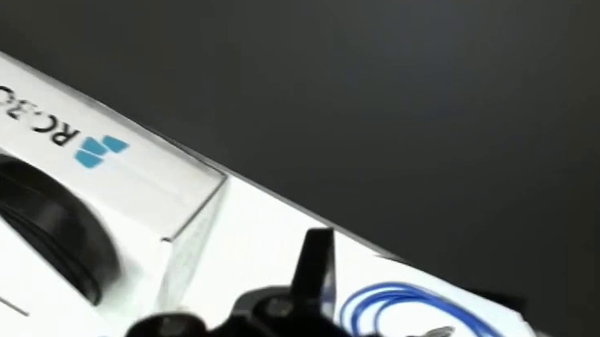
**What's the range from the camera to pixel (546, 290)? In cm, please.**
Roughly 57.6 cm.

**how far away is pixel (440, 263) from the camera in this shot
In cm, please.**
61.7 cm, roughly.

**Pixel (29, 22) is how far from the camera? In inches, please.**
About 25.5 in.

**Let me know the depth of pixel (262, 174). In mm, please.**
That's 642 mm.

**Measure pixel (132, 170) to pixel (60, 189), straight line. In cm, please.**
It comes to 7.1 cm.

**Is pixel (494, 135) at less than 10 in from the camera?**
no

